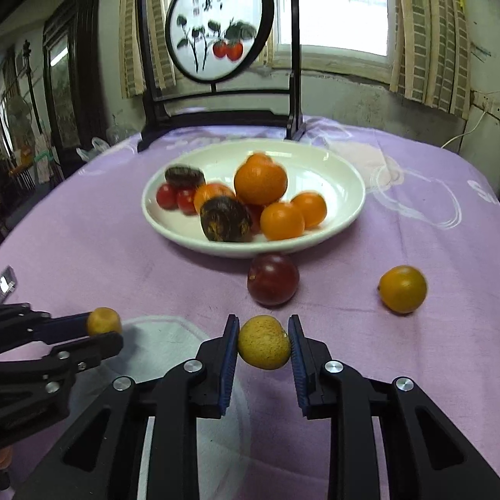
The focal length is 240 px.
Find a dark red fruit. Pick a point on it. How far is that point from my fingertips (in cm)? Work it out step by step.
Where the fingertips would meet: pixel (265, 327), depth ≈ 12.9 cm
Dark red fruit: pixel (272, 275), depth ≈ 16.5 cm
Forward = object depth - fingertip depth = 16.5 - 12.9 = 3.6 cm
Right of the fingertips ≈ 0.5 cm
Down from the fingertips ≈ -2.7 cm
Total distance = sqrt(forward^2 + right^2 + down^2) = sqrt(3.6^2 + 0.5^2 + (-2.7)^2) = 4.5 cm
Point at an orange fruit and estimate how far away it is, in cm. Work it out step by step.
Position in the image: (282, 221)
Edges: (260, 221), (304, 221)
Span in pixels = 304 - 260 = 44 px
Real span ≈ 3.6 cm
Distance from the camera = focal length * real span / span in pixels = 240 * 3.6 / 44 = 19.6 cm
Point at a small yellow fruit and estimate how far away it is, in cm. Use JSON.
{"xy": [263, 344], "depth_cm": 10.0}
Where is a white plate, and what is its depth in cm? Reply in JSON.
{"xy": [312, 169], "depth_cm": 31.2}
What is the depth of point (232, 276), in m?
0.20
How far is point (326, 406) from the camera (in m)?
0.06
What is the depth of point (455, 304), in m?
0.16
